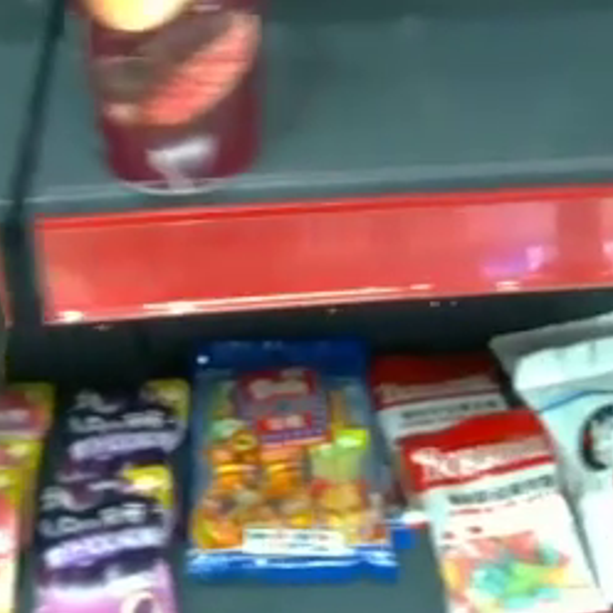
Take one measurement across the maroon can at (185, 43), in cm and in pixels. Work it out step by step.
Physical size: about 5.9 cm
Edge pixels: (85, 43), (260, 43)
Size in the image = 260 - 85 = 175 px
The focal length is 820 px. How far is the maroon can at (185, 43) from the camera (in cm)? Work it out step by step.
Distance from the camera = focal length * physical size / size in the image = 820 * 5.9 / 175 = 27.6 cm
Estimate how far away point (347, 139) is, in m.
0.33
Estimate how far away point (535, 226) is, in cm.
30.9
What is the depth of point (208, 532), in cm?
63.3
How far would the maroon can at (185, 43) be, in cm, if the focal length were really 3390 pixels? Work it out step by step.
Distance from the camera = focal length * physical size / size in the image = 3390 * 5.9 / 175 = 114.3 cm
